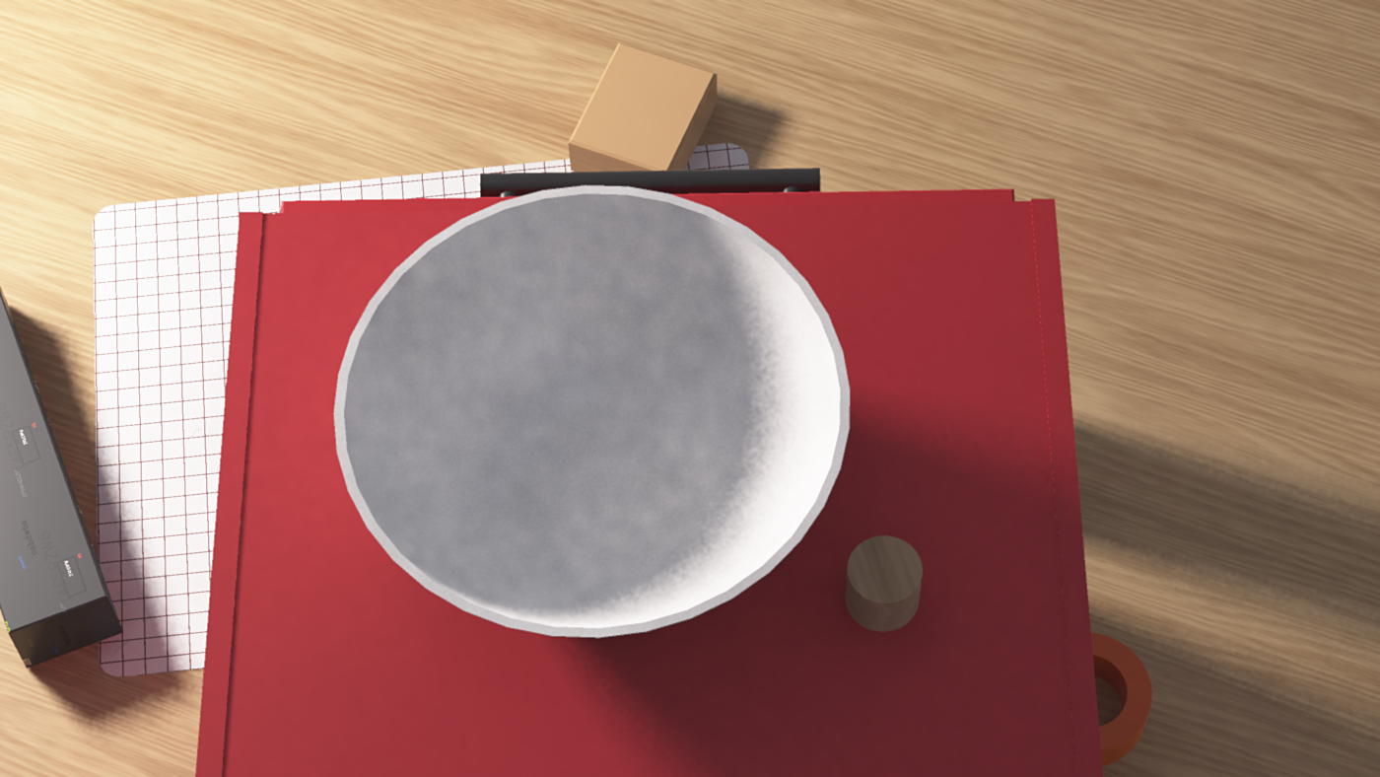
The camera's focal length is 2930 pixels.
Identify whichever of the cylinder @ (883, 583) and the block @ (643, 114) lies farther from the camera.
Answer: The block.
Find the difference in distance from the camera, the spot at (583, 96) versus the bowl @ (591, 411). Report lengths in m. Roughly is fine.
Answer: ~0.4 m.
For this image, determine the depth of the spot at (639, 57). Report lengths in m. Roughly is fine.
Answer: ~1.3 m.
Is the spot at (1, 460) out past 2 m from the camera?
Answer: No.
How far is the bowl @ (591, 411) away from the block @ (643, 114) in m? Roughly is fine.
Answer: ~0.4 m.
I'm trying to figure out if the spot at (400, 48) or the spot at (1051, 629) is closer to the camera. Which?
Answer: The spot at (1051, 629).
